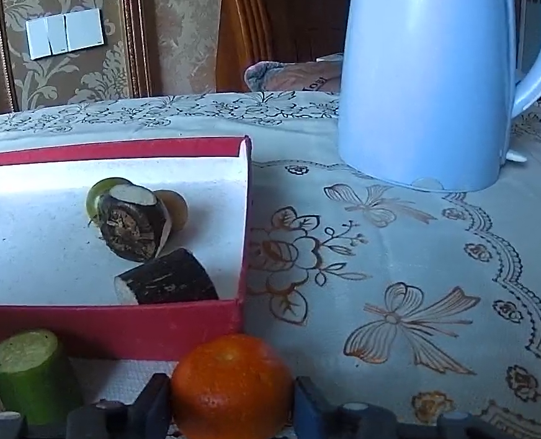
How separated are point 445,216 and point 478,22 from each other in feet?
0.492

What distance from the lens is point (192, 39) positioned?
46.94 inches

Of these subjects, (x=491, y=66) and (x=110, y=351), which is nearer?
(x=110, y=351)

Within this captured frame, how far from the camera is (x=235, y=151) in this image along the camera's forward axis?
1.106ft

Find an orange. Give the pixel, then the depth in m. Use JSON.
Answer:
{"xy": [231, 390], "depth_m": 0.123}

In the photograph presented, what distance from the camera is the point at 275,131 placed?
1.527 ft

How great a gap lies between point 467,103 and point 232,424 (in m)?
0.300

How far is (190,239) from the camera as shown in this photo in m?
0.272

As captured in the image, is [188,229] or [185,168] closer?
[188,229]

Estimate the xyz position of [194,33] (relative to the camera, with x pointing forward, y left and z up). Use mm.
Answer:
(1188, 198, 515)

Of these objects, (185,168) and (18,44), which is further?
(18,44)

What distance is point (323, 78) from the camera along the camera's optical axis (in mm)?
1079

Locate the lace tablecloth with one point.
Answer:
(463, 284)

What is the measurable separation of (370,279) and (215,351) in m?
0.126

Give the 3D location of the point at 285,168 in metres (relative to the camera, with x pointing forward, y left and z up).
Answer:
(0.371, -0.012, 0.041)

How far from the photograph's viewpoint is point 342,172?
367 millimetres

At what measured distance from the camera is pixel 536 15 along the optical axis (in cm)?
282.5

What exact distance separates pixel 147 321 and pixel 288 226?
137mm

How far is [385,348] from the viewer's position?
7.68 inches
